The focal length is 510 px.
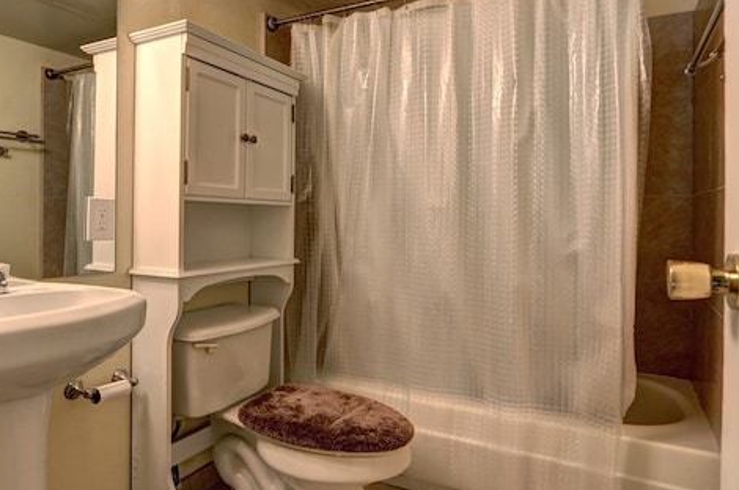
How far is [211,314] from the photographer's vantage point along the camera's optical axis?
1845 mm

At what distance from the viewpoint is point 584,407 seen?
1649 mm

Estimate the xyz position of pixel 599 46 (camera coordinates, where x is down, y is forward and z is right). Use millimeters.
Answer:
(-599, 1624, 694)

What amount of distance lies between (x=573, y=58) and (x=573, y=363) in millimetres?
961

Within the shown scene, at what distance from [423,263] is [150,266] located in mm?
928

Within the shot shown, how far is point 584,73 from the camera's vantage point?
64.5 inches

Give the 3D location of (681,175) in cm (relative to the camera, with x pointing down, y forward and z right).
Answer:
(-29, 225, 131)

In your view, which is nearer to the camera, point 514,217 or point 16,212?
point 16,212

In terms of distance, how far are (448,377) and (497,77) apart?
1050 mm

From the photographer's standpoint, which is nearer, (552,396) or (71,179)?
(71,179)

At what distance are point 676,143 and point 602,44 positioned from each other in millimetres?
872

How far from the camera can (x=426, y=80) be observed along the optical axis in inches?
73.0

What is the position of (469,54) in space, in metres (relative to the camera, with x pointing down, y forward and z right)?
(-0.65, 1.81, 0.34)

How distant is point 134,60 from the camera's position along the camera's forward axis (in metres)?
1.59

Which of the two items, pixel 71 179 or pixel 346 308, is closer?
pixel 71 179

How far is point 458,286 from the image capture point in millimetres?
1816

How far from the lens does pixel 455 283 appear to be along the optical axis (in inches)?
71.6

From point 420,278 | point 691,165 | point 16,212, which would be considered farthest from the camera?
point 691,165

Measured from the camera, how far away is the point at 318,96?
2062 millimetres

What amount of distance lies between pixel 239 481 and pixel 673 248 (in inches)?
78.5

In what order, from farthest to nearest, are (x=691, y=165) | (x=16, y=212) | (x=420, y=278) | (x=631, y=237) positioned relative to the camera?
(x=691, y=165) > (x=420, y=278) > (x=631, y=237) > (x=16, y=212)

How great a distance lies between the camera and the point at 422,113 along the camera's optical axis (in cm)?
186

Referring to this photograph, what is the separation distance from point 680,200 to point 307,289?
5.30 ft
